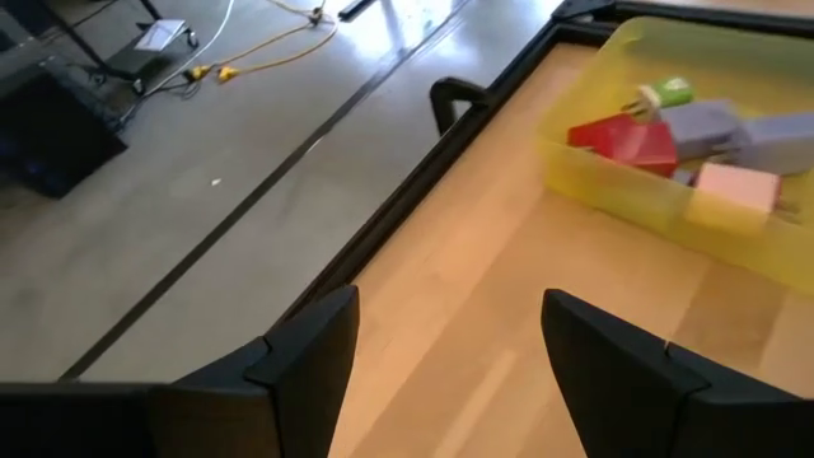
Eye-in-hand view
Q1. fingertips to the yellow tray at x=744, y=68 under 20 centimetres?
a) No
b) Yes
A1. a

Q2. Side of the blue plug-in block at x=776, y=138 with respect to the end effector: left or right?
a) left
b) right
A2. b

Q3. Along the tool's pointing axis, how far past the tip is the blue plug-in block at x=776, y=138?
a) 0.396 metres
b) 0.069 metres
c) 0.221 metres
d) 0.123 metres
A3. c

